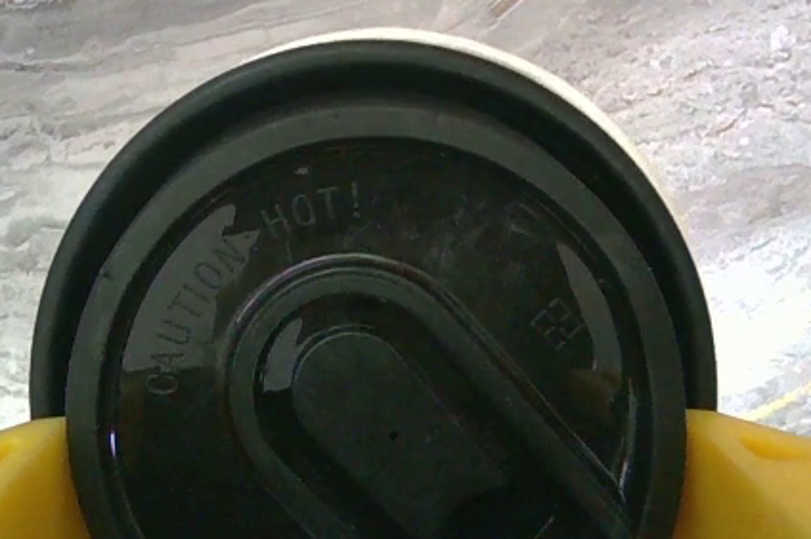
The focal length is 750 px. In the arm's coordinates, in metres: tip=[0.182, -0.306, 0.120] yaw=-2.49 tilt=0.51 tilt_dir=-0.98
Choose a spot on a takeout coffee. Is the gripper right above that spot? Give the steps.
Takeout coffee: at (372, 348)
Spot straight below the gripper: (371, 459)
Error right in the picture ≈ 0.000 m
Error up in the picture ≈ 0.014 m
Picture right, in the arm's axes = (cos(yaw), sin(yaw)) = (cos(-2.49), sin(-2.49)) = (-0.795, -0.606)
Picture up, in the arm's axes = (-sin(yaw), cos(yaw)) = (0.606, -0.795)
Move = error right * picture right + error up * picture up = 0.000 * (-0.795, -0.606) + 0.014 * (0.606, -0.795) = (0.008, -0.011) m
Goal = tip + move = (0.182, -0.306) + (0.008, -0.011) = (0.190, -0.317) m
Length of the move = sqrt(0.008^2 + (-0.011)^2) = 0.014 m
Lined up (within 0.02 m)? 0.014 < 0.02, so yes
